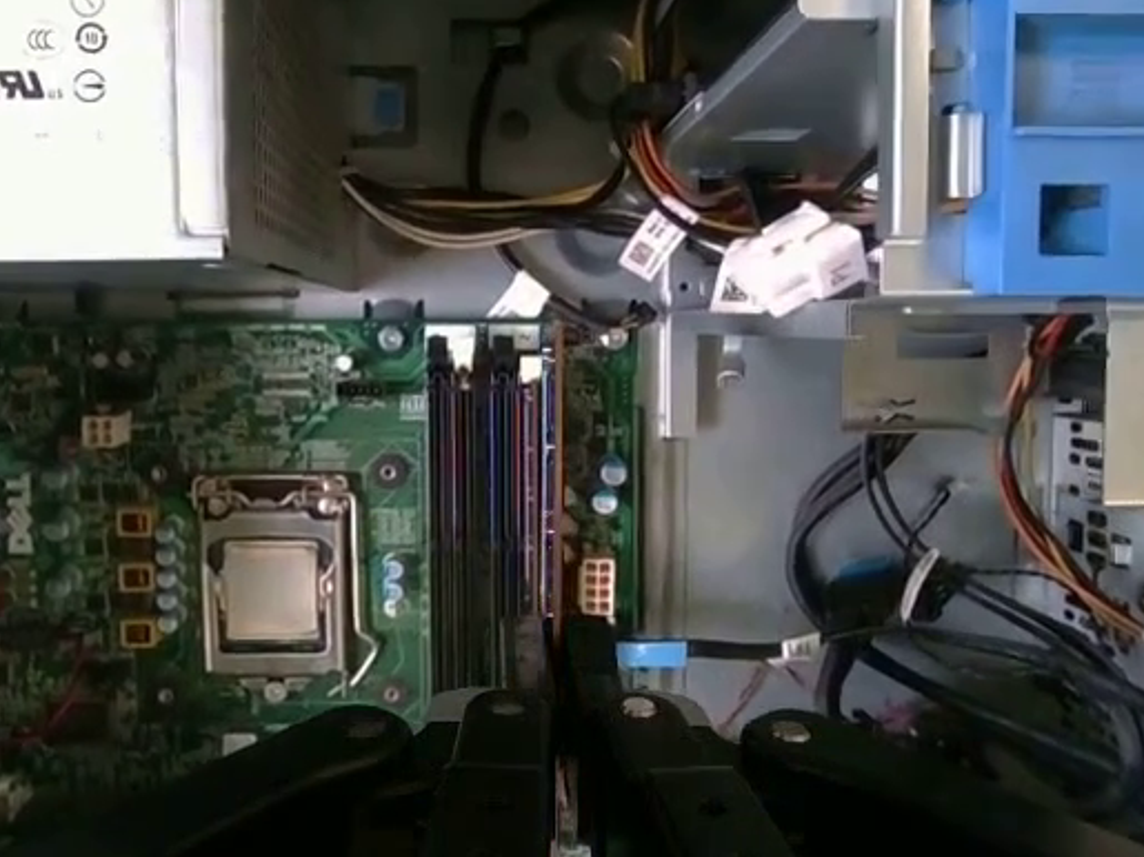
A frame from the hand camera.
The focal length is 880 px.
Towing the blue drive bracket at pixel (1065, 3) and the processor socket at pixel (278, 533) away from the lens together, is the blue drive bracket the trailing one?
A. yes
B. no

A

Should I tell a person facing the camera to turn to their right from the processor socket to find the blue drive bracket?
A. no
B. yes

A

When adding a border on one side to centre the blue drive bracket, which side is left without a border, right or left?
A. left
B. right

A

